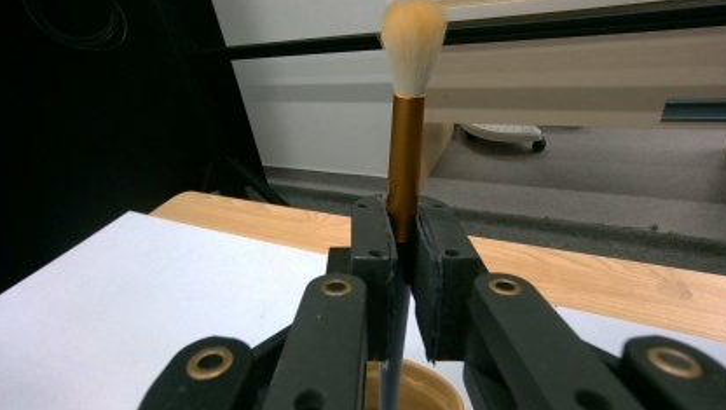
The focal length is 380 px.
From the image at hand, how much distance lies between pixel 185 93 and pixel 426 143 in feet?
3.280

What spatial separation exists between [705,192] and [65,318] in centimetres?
182.1

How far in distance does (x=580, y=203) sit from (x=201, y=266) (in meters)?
1.397

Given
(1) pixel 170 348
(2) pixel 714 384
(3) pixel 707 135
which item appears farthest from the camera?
(3) pixel 707 135

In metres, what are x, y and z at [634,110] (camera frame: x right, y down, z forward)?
(0.832, -0.289, 1.150)

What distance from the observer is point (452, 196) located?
62.46 inches

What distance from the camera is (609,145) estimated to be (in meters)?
1.719

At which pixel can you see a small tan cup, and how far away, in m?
(414, 388), 0.218 m

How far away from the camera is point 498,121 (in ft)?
4.388

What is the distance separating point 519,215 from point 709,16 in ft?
2.634

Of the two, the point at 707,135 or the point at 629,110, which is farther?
the point at 707,135

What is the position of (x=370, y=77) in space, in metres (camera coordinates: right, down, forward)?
(0.030, -0.475, 1.411)

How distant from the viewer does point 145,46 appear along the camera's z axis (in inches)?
51.01

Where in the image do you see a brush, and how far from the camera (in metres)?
(407, 126), 0.089 metres

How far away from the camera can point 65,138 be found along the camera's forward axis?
1.132 m

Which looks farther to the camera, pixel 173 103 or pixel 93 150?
pixel 173 103

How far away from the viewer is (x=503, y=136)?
1.780m

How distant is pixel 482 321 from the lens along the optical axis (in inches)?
2.61

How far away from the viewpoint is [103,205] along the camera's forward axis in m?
1.257
